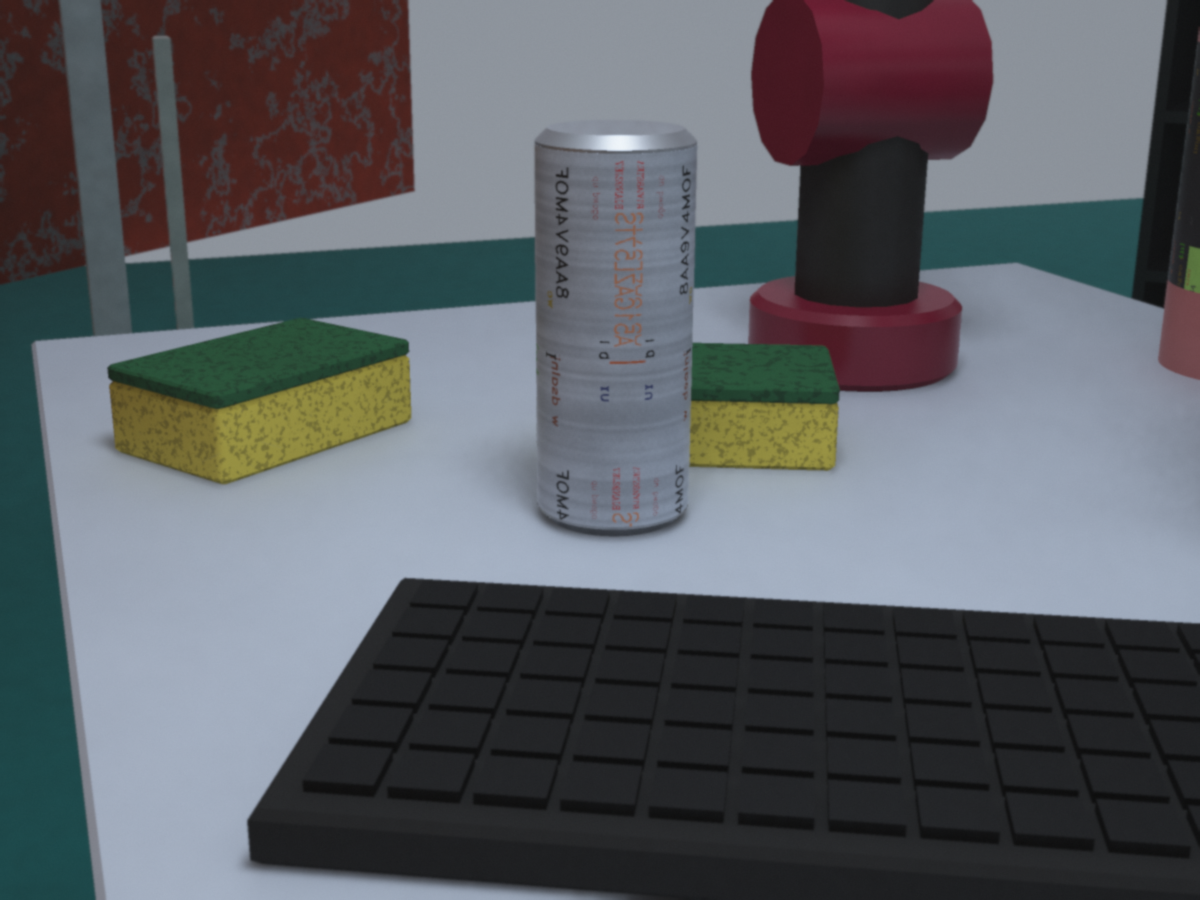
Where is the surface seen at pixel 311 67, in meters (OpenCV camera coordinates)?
(-1.026, -1.361, 5.387)

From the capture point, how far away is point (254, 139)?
5190 mm

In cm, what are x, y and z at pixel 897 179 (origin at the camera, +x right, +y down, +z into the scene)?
(13.2, -12.0, 67.0)

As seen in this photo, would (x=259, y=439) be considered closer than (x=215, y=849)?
No

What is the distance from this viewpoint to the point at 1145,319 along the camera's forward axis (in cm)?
81.7

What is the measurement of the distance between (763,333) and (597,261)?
9.10 inches

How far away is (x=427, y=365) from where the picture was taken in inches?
28.36

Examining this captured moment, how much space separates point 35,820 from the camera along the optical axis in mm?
1706

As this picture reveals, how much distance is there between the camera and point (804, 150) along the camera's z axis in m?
0.659

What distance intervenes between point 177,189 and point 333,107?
225.4cm

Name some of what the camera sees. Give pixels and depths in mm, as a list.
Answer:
- can [614, 323]: 486 mm

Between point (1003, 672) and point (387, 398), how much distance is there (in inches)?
12.26

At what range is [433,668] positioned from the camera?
1.256 feet

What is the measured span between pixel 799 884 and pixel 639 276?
8.87 inches

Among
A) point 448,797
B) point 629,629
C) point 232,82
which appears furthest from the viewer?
point 232,82

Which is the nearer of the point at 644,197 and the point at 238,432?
the point at 644,197

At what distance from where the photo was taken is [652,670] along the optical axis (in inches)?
15.03

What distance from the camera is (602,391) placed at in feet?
1.619
